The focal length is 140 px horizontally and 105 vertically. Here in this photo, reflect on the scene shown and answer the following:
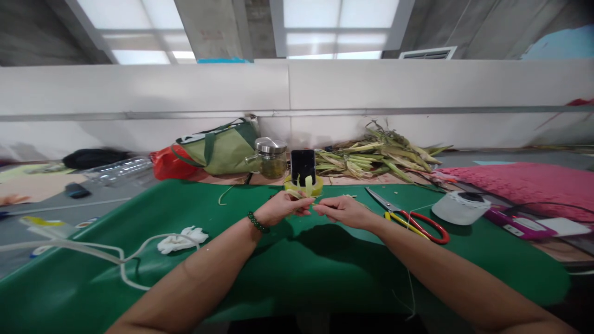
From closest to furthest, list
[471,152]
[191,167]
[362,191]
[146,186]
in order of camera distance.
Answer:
[362,191]
[146,186]
[191,167]
[471,152]

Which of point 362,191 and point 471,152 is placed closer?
point 362,191

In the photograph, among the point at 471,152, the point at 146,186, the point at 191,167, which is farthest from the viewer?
the point at 471,152

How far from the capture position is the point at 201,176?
0.60m

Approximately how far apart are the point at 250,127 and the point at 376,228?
0.57 m

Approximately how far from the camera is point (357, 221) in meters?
0.25

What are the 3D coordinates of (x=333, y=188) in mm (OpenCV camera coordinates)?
(133, 87, 487)

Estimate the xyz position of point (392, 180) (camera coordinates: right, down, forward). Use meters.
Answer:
(0.368, 0.056, 0.542)

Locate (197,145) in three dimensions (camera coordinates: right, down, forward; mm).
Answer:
(-303, -98, 450)

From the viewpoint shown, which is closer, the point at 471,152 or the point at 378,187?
the point at 378,187

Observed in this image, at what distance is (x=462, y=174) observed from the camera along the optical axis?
51.6cm

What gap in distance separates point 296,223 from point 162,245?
278 mm

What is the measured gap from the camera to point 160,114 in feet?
1.97

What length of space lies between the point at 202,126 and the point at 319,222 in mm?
670

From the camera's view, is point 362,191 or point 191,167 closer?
point 362,191

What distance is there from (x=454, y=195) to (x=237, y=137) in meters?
0.63

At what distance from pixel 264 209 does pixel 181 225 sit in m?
0.25

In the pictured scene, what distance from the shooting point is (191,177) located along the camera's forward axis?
23.26 inches

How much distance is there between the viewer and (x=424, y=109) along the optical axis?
2.050 ft

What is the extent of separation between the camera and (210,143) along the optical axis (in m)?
0.43

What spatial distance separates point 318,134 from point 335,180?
34.9 cm

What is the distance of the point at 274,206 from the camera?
0.27 metres

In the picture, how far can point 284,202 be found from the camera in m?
0.28
